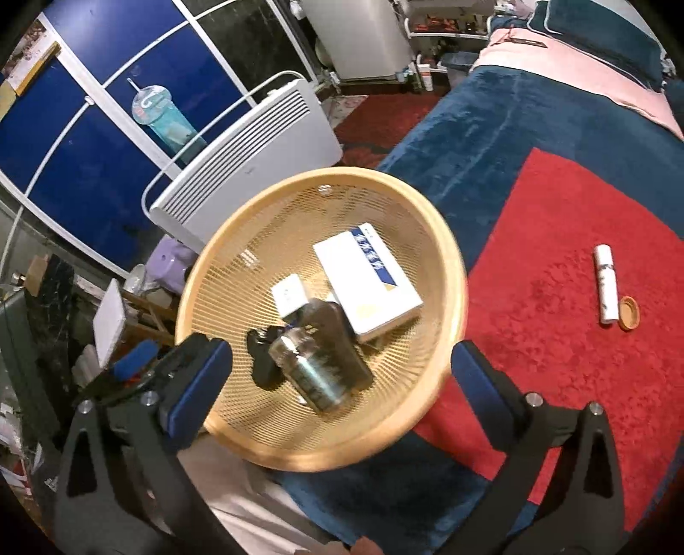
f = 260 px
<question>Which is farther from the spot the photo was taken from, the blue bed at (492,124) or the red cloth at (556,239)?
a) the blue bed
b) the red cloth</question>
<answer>a) the blue bed</answer>
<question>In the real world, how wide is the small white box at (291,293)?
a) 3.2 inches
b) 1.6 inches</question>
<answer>b) 1.6 inches</answer>
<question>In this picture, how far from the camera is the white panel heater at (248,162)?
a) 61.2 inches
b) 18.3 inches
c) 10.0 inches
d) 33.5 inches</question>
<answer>d) 33.5 inches</answer>
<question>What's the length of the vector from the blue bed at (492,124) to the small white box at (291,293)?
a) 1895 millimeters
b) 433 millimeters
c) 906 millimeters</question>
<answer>b) 433 millimeters</answer>
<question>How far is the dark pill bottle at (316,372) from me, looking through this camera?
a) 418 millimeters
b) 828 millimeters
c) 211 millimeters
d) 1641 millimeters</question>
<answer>c) 211 millimeters</answer>
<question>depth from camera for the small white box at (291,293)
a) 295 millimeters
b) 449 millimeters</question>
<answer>a) 295 millimeters</answer>
